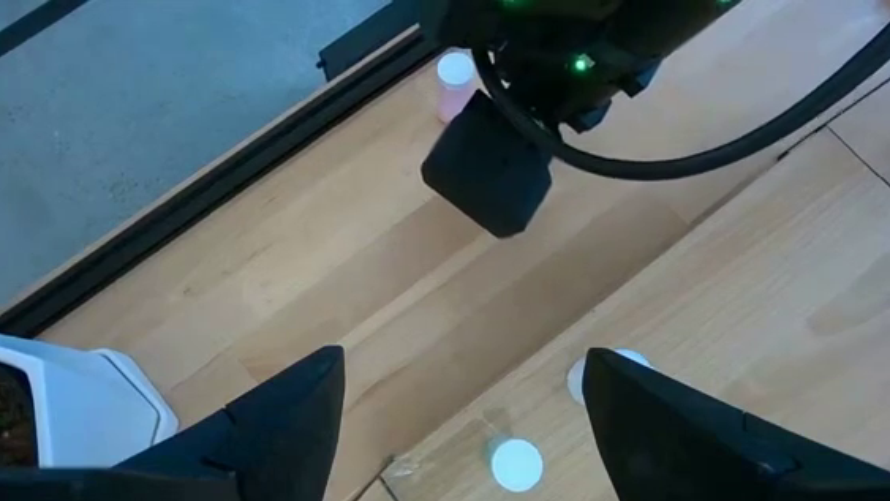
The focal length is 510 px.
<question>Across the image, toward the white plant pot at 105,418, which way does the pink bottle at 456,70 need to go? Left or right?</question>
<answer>left</answer>
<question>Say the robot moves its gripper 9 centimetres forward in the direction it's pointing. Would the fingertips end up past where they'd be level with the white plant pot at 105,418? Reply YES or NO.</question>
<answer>NO</answer>
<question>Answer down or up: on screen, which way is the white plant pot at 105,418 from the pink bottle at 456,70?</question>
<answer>down</answer>
